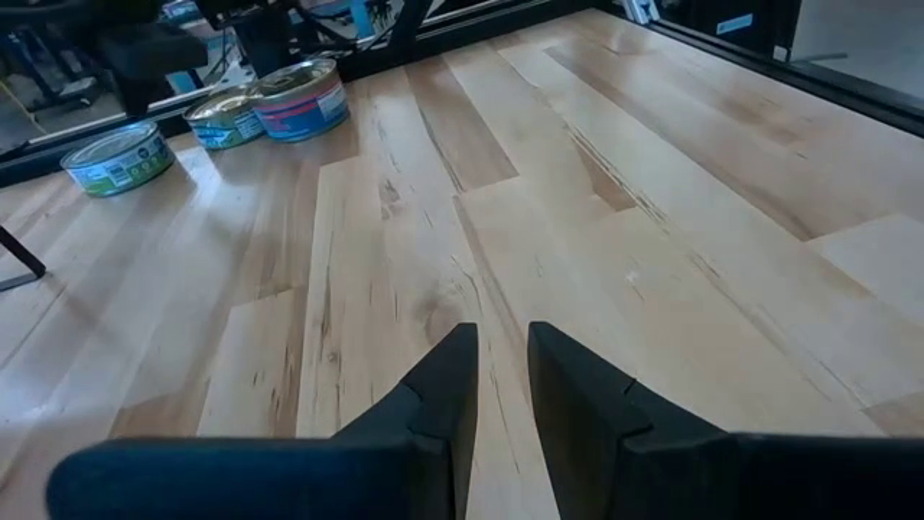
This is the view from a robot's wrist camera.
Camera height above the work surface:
5.8 in.
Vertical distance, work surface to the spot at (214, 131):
0.7 in.
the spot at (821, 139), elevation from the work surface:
0.0 in.
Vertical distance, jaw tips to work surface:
2.4 in.
